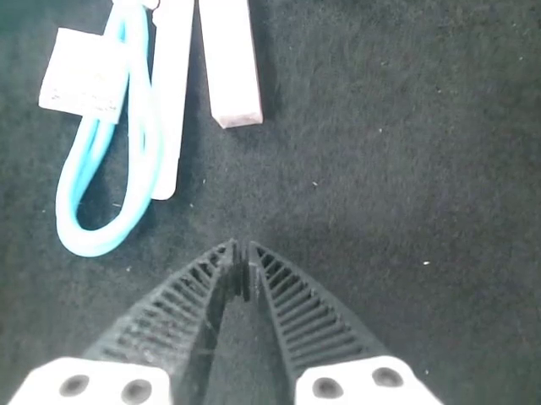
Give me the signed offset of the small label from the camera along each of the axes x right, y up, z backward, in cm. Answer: (-6.9, 4.6, -14.8)
